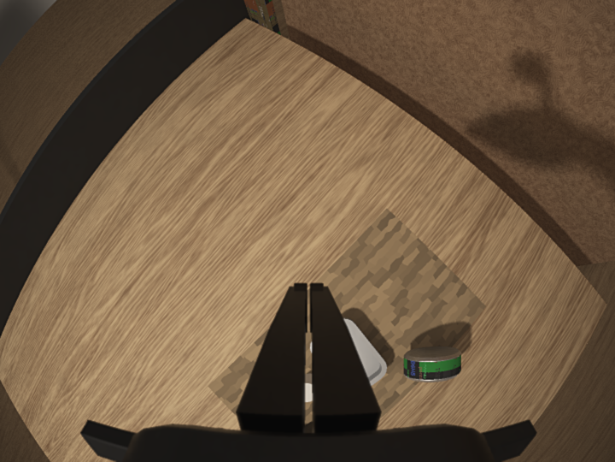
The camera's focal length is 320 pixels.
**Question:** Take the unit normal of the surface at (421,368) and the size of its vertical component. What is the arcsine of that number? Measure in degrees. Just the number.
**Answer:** 53

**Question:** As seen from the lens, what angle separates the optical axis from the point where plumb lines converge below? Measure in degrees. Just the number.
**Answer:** 12

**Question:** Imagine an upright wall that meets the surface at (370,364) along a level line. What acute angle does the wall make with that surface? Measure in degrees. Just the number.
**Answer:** 90

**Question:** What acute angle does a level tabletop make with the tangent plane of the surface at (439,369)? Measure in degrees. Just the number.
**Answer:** 3

